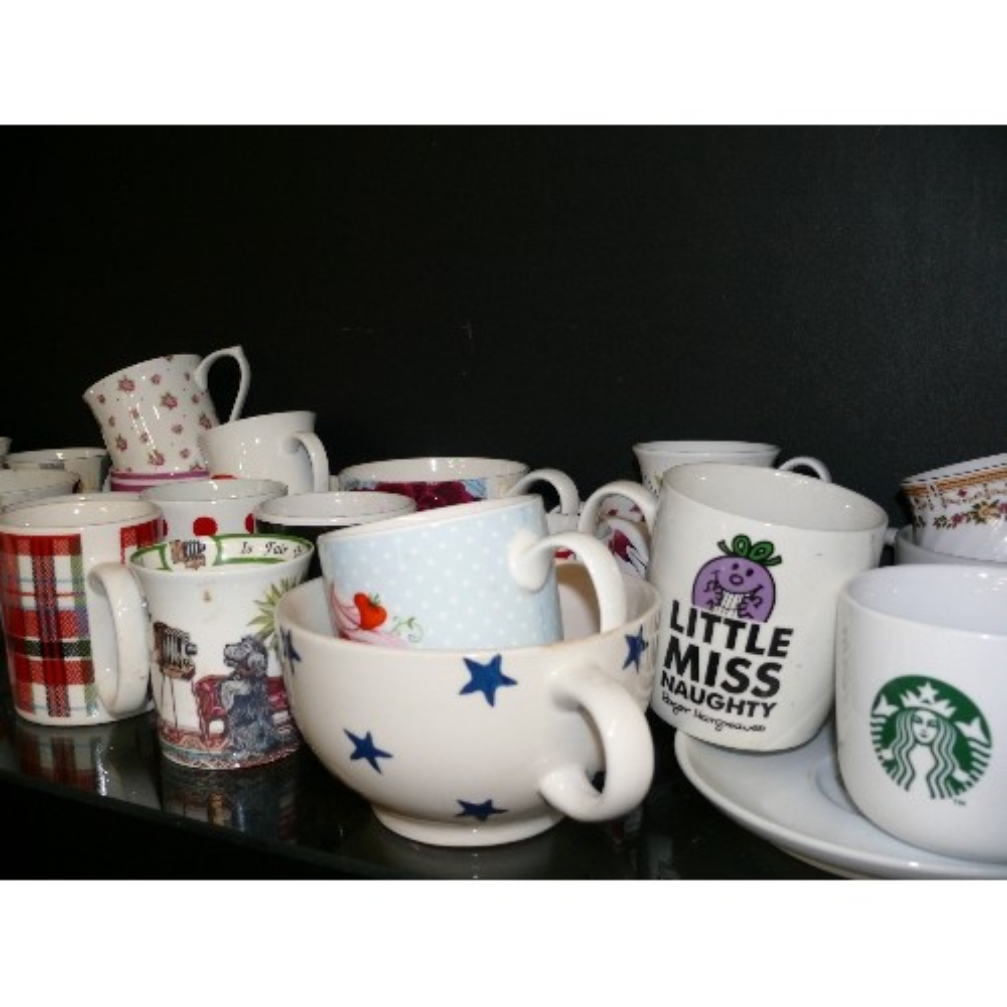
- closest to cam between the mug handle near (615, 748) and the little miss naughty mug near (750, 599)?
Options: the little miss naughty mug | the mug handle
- the mug handle
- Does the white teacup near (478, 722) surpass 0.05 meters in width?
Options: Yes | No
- Yes
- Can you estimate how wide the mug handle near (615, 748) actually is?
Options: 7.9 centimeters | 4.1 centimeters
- 4.1 centimeters
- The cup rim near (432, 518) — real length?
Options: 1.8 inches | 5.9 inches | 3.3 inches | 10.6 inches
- 3.3 inches
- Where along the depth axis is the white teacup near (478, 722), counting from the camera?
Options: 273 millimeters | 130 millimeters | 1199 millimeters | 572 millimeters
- 572 millimeters
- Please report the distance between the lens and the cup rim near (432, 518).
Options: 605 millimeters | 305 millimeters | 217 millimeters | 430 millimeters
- 605 millimeters
